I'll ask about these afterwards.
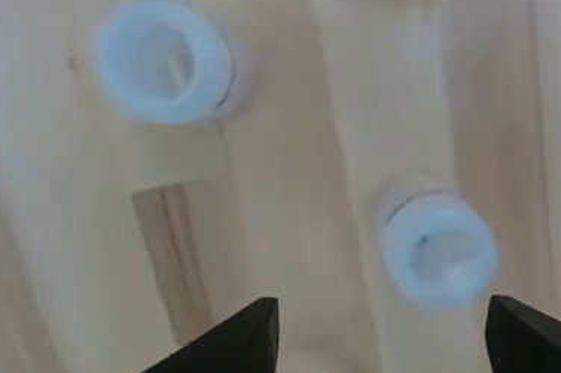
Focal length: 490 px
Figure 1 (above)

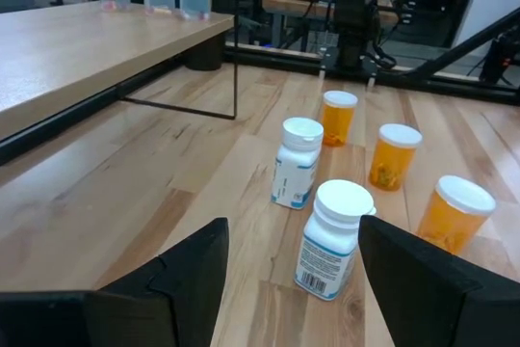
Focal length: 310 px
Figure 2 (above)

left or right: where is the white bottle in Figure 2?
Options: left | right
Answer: right
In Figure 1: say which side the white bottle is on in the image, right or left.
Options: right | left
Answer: left
